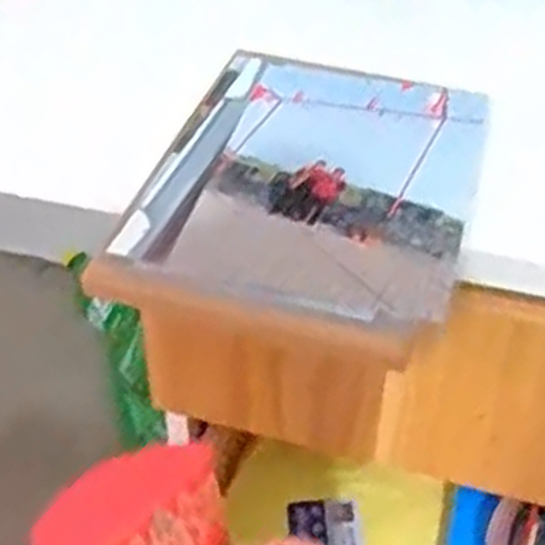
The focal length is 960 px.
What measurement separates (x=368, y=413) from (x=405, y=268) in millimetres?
151

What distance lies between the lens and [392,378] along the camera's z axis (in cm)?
53.7

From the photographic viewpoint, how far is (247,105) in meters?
0.527

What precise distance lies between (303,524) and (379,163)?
333mm

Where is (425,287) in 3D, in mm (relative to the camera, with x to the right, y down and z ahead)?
(68, 7, 425)

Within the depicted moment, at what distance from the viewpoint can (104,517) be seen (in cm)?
29.0

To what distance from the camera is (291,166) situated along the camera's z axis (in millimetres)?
488

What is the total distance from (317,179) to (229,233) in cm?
5.9

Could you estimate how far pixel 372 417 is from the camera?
559mm

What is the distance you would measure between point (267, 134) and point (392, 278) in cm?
12.6

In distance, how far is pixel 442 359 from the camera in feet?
1.673

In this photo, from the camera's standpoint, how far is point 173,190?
0.476m

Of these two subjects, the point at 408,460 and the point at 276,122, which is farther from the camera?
the point at 408,460

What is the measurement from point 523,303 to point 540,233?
0.566 ft

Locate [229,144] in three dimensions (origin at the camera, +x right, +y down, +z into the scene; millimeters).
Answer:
(-22, -67, 501)

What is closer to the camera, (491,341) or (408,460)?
(491,341)

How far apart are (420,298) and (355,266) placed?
34 mm

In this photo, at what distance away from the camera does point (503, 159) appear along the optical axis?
2.269ft

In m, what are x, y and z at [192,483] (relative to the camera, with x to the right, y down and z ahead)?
(-0.026, 0.069, 0.319)

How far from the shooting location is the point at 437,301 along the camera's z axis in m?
0.420
